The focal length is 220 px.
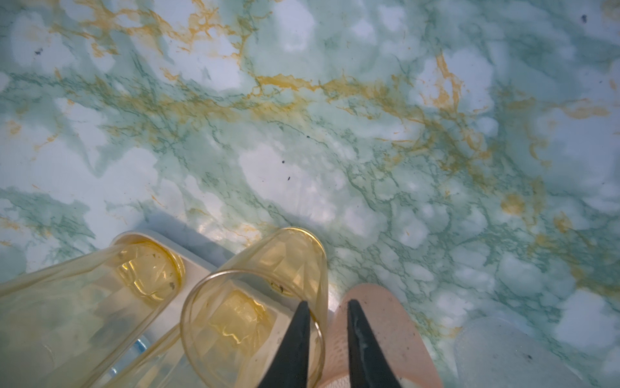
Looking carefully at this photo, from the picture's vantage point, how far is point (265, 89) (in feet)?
0.522

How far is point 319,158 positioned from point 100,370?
6.84 inches

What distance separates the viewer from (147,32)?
163 mm

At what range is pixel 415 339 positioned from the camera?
0.120 metres

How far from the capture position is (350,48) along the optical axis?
147 millimetres

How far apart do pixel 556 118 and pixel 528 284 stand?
11.1 cm

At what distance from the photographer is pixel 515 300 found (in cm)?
16.3

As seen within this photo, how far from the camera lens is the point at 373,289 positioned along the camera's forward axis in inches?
6.47

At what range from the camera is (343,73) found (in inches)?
5.93

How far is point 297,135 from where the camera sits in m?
0.162

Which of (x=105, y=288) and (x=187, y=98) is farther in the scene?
(x=187, y=98)

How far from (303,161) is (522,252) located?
170 mm

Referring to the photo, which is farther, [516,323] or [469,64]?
[516,323]

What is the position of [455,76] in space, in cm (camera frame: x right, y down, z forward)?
(8.3, -6.9, 14.2)

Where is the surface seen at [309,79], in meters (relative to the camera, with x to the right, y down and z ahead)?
(-0.013, -0.072, 0.154)

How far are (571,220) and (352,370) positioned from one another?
179 mm
